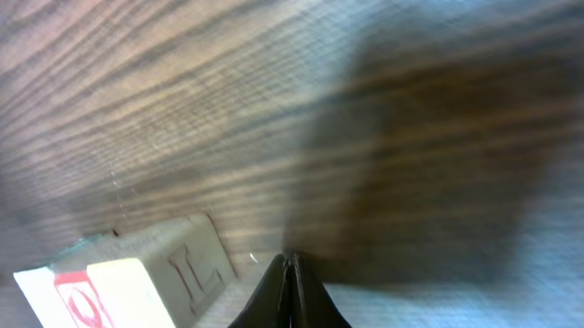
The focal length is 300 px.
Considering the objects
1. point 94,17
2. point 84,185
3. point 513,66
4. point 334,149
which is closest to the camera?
point 513,66

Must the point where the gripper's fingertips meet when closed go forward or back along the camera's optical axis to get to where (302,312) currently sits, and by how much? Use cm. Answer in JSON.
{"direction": "back", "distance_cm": 3.5}

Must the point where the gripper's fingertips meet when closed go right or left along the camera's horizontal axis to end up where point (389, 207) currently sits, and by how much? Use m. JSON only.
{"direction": "right", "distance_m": 0.027}

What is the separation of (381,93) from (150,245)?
83 millimetres

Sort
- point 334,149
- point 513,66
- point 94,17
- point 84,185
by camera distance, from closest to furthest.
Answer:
point 513,66 → point 334,149 → point 94,17 → point 84,185

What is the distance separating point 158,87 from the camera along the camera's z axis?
10.1 cm

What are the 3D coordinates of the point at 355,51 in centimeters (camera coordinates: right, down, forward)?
(1.6, -2.7, 7.2)

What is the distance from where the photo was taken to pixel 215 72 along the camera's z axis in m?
0.090

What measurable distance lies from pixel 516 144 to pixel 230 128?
0.075 m

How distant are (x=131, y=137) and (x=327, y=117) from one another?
0.079 m

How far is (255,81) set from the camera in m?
0.085

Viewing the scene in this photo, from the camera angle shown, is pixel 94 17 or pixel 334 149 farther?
pixel 94 17

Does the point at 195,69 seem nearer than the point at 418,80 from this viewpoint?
No

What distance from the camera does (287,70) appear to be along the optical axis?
0.080 m

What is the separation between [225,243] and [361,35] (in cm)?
8.4

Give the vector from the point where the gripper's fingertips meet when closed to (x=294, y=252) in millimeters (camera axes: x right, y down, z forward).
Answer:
(2, -5, 4)

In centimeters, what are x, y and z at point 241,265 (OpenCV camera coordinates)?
(-1.8, 3.9, 11.1)

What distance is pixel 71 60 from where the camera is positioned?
114 mm

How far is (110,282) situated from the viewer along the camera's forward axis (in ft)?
0.306

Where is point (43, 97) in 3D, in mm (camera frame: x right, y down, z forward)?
(-109, -29, 129)

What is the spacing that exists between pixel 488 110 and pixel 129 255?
105 mm

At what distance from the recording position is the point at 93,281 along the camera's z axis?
9.8cm

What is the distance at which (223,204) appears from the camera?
0.105 metres

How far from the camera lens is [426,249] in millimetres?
80

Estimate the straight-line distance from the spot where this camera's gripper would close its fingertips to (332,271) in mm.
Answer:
14
